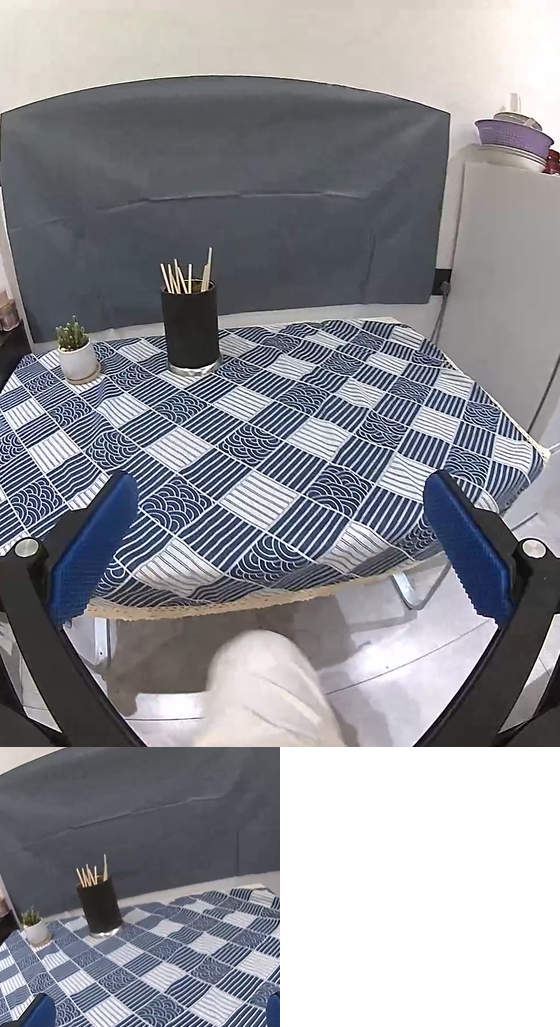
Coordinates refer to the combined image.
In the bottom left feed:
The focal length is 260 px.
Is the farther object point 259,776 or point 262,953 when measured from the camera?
point 259,776

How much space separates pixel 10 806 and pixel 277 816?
100.4 cm

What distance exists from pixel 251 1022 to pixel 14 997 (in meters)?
0.55

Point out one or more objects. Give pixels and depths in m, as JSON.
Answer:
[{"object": "small potted plant", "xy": [35, 925], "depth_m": 0.796}, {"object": "black cylindrical holder", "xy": [99, 908], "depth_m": 0.748}, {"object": "blue-and-white patterned cloth", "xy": [180, 975], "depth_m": 0.531}]

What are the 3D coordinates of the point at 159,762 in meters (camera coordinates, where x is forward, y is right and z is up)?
(0.830, 0.060, 0.430)

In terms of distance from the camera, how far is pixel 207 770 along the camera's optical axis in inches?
32.65

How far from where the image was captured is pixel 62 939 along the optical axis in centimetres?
81.6

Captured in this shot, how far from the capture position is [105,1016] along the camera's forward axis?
1.516ft

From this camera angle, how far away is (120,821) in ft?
2.97

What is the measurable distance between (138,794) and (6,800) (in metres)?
0.50

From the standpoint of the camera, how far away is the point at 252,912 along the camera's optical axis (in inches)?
27.80

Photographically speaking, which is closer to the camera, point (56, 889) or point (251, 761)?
point (251, 761)

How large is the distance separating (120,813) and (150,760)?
21.5cm

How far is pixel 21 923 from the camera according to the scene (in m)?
1.07

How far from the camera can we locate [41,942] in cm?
81.4

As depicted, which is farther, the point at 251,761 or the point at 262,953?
the point at 251,761

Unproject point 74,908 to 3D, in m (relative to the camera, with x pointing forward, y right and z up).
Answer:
(1.033, -0.266, -0.081)

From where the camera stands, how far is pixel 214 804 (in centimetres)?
86.9
